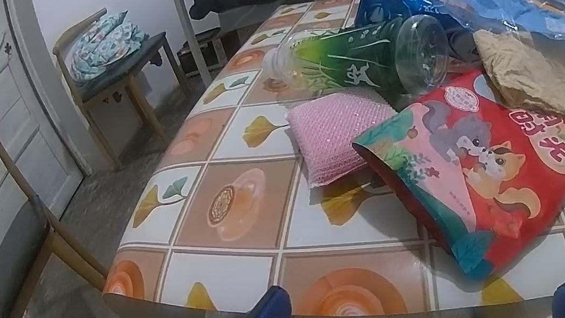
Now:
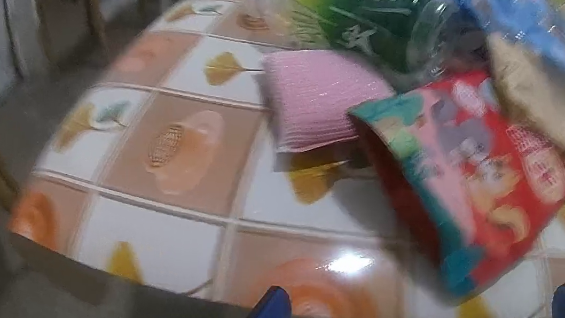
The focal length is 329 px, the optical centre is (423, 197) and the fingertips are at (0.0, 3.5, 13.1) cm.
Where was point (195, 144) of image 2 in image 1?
[245, 198]
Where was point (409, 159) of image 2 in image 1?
[402, 169]
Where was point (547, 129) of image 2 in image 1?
[551, 104]
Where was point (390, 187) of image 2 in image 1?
[401, 196]
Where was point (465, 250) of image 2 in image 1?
[471, 238]
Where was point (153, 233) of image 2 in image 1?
[219, 272]
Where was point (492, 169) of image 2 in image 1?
[492, 158]
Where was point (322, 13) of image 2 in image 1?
[324, 63]
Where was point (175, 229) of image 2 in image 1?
[236, 265]
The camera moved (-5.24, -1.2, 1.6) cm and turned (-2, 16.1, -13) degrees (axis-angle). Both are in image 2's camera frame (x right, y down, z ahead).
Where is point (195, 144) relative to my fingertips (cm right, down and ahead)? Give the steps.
Match in image 1: (245, 198)
Lens distortion: too large to triangulate
Depth by eye ≈ 17.1 cm
Right of the camera ≈ -14.5 cm
Down from the camera ≈ -3.4 cm
From the fingertips = (right, down, depth) − fingertips = (-14.5, -3.4, 17.1) − (0.0, 3.5, 13.1) = (-14.5, -6.9, 4.0) cm
Is that point where the fingertips would close? no
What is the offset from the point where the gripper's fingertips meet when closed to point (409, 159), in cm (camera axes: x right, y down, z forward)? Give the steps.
Match in image 1: (402, 169)
Lens distortion: small
Without the rotation = (402, 169) rotated by (2, -16.1, 13) degrees = (314, 140)
Shift in x = 314 − 409 = -95 px
Pixels from centre = 314 − 423 = -109 px
Depth = (focal length × move right − pixels from centre × move ahead) / shift = (329 × (-5.24) − (-109) × 1.6) / (-95) = (-1723.96 − (-174.4)) / (-95) = -1549.56 / (-95) = 16.3 cm
Right of the camera = (x − centre x) × depth / focal length = (409 − 423) × 16.3 / 329 = -0.7 cm
Down from the camera = (y − centre y) × depth / focal length = (159 − 197) × 16.3 / 329 = -1.9 cm
From the fingertips = (right, down, depth) − fingertips = (-0.7, -1.9, 16.3) − (0.0, 3.5, 13.1) = (-0.7, -5.4, 3.2) cm
Is that point where the fingertips would close? no
